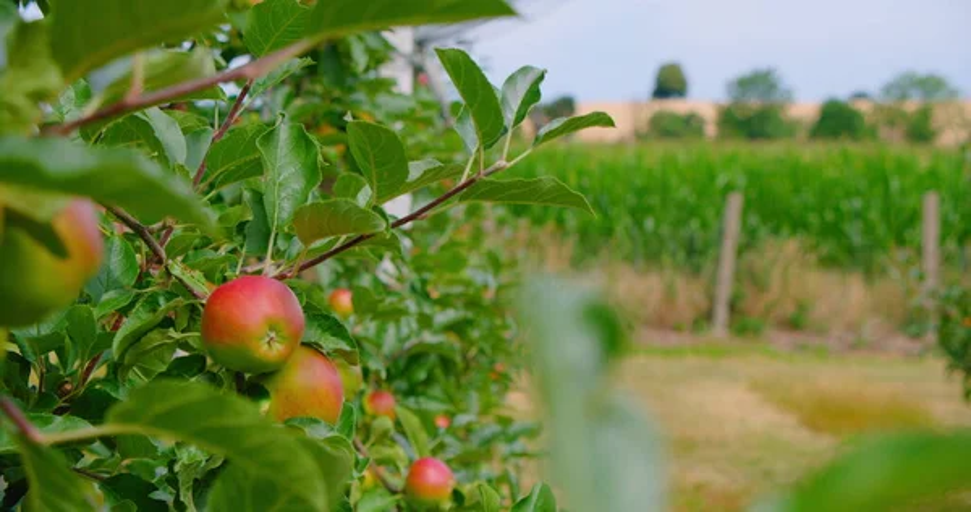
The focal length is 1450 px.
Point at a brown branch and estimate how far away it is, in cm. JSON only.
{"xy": [185, 88], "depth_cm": 83.9}
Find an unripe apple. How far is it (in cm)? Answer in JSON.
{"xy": [251, 324], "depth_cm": 89.8}
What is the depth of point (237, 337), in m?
0.90
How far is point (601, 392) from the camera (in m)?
0.78
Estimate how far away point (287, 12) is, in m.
0.93
